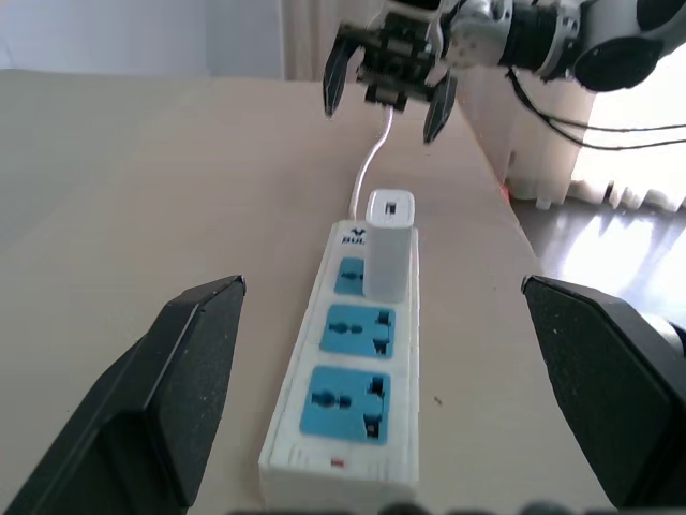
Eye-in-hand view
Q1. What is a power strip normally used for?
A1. It is used to supply electricity to several plugged-in devices from one wall outlet.

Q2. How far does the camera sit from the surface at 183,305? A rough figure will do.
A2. ~8 cm

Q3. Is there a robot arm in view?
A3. Yes, part of a robot arm is visible at the top right.

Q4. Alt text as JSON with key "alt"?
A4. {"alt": "A white power strip with blue sockets and a plugged-in charger on a table, with a robot gripper beyond it"}

